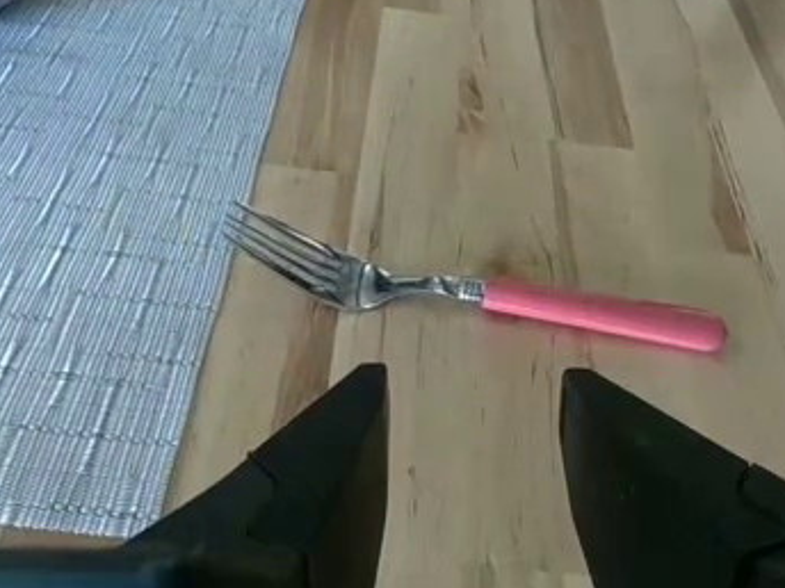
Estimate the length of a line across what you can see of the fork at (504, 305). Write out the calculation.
Actual size ~ 19.2 cm
Opposite edges: (231, 243), (706, 352)
Apparent size = sqrt((706 - 231)**2 + (352 - 243)**2) = 487 px
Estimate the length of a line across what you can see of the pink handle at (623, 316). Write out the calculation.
Actual size ~ 9.2 cm
Opposite edges: (488, 292), (723, 335)
Apparent size = sqrt((723 - 488)**2 + (335 - 292)**2) = 239 px
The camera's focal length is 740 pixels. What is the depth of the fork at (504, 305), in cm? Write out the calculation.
Distance = focal length * actual size / apparent size = 740 * 19.2 / 487 = 29.2 cm
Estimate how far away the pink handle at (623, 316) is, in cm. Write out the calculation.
Distance = focal length * actual size / apparent size = 740 * 9.2 / 239 = 28.5 cm
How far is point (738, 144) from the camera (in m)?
0.38
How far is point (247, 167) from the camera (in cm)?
32.4
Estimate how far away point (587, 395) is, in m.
0.10
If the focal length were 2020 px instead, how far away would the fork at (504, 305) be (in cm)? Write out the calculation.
Distance = focal length * actual size / apparent size = 2020 * 19.2 / 487 = 79.6 cm
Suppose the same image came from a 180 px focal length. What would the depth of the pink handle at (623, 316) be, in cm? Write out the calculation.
Distance = focal length * actual size / apparent size = 180 * 9.2 / 239 = 6.9 cm
